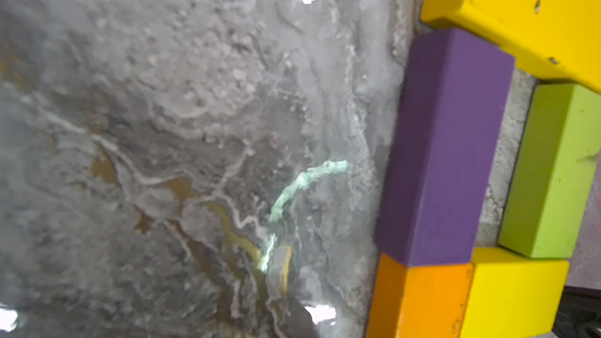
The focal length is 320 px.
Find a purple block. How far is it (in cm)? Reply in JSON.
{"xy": [460, 71], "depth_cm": 8.5}
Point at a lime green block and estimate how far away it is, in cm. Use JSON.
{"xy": [568, 113], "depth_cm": 11.3}
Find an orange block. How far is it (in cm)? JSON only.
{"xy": [419, 295], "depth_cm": 9.6}
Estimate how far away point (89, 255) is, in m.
0.067
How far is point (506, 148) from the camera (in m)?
0.124
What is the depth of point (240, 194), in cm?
7.9
